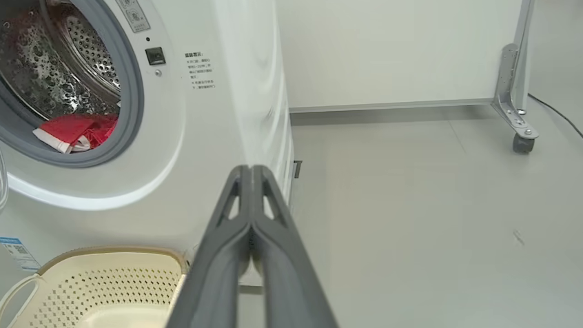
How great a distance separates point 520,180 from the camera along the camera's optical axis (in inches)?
29.77

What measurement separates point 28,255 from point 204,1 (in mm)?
609

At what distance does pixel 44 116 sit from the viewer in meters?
0.49

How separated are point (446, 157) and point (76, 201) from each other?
2.556 feet

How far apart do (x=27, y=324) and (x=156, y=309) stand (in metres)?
0.19

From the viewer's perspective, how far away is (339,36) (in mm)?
859

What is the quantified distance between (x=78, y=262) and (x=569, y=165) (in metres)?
0.97

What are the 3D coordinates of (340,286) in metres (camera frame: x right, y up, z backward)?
(0.077, -0.200, -0.587)

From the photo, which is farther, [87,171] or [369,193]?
[369,193]

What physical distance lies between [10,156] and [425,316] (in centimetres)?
66.5

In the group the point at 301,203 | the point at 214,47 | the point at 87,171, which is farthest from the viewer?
the point at 301,203

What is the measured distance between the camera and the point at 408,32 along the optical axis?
33.40 inches

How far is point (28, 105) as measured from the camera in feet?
1.53

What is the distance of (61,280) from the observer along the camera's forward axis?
0.52 meters

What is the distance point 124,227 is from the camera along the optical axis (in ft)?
1.67

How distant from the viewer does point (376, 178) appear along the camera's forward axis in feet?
2.64

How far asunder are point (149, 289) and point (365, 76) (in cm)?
72.1

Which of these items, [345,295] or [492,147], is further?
[492,147]

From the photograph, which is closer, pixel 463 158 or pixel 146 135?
pixel 146 135

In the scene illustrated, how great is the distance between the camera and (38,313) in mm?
478

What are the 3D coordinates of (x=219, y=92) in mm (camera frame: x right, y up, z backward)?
(-79, 78, -360)

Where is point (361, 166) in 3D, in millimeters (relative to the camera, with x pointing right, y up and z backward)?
(162, -4, -849)

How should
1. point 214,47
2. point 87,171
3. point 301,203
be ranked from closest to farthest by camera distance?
point 214,47 < point 87,171 < point 301,203
